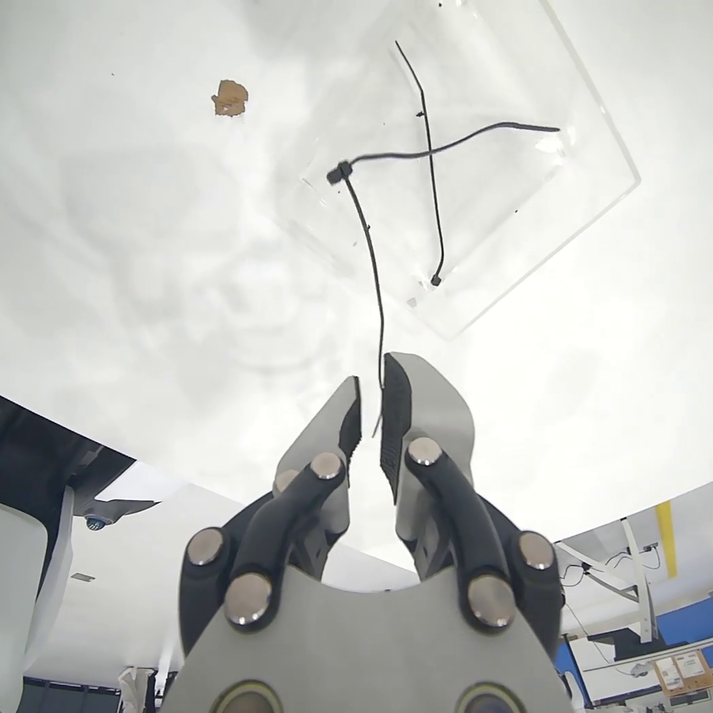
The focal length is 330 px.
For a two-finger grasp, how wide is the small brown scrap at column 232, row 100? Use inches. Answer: 0.5 in
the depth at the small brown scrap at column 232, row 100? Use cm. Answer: 12.1 cm
